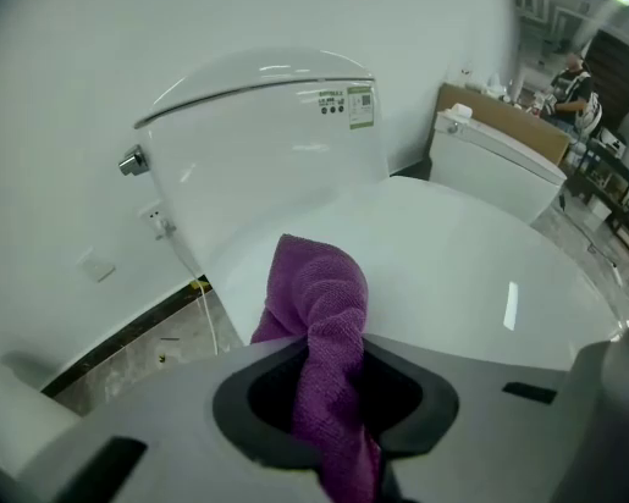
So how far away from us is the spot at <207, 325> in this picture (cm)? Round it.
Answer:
61
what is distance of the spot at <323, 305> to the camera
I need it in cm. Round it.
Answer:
10
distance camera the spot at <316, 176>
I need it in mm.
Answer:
288
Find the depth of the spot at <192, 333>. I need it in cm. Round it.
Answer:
59
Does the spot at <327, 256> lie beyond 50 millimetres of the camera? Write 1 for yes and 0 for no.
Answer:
1
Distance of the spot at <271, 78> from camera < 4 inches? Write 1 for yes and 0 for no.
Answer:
0
